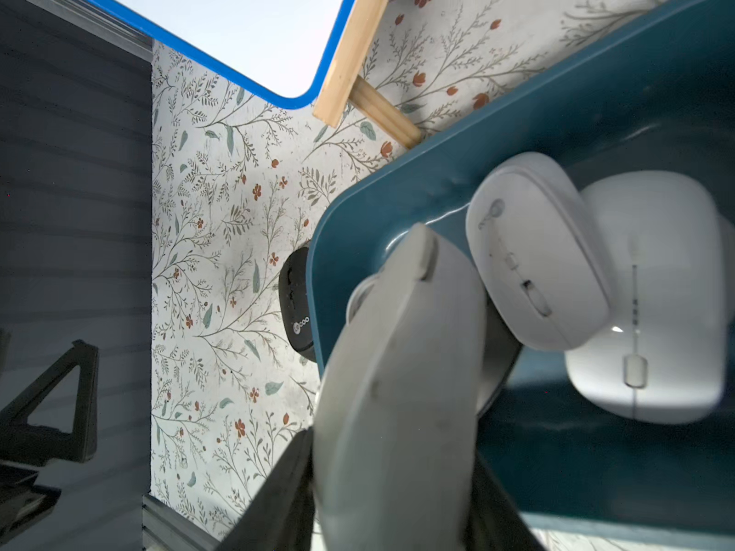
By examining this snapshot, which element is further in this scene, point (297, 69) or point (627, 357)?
point (297, 69)

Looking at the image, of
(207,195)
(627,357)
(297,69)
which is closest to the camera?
(627,357)

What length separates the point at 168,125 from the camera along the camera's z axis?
51.5 centimetres

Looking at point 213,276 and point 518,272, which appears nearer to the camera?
point 518,272

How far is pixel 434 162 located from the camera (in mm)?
165

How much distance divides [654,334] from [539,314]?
44 millimetres

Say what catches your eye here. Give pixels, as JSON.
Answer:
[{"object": "pale grey mouse", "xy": [400, 381]}]

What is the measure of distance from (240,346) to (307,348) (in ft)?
0.487

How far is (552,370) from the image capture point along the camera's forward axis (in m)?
0.174

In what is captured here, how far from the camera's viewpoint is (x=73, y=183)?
0.479m

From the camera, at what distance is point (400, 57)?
24.9 centimetres

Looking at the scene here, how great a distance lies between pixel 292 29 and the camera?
0.495 feet

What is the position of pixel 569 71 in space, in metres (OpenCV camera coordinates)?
(0.081, -0.076, 0.118)

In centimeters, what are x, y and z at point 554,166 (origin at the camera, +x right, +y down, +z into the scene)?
(9.1, -4.9, 14.4)

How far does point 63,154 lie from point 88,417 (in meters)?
0.430

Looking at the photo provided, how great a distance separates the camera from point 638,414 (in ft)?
0.452

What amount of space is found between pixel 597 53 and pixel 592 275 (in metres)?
0.080

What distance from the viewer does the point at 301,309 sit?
0.891 ft
